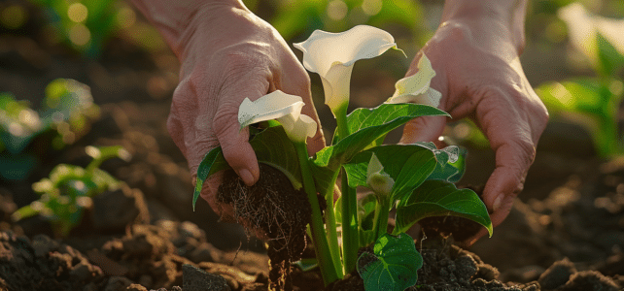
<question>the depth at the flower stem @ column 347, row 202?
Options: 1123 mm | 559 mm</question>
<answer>559 mm</answer>
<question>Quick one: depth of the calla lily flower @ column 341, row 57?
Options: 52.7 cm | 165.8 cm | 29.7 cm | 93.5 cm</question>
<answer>52.7 cm</answer>
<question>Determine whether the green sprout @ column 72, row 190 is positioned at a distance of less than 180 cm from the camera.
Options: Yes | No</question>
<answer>Yes</answer>
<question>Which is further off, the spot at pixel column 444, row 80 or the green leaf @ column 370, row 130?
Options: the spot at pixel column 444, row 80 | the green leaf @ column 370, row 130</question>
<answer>the spot at pixel column 444, row 80</answer>
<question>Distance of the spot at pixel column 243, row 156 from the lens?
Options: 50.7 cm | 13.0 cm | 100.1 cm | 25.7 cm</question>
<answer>50.7 cm</answer>
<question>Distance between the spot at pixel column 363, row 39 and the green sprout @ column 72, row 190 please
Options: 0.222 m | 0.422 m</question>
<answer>0.422 m</answer>
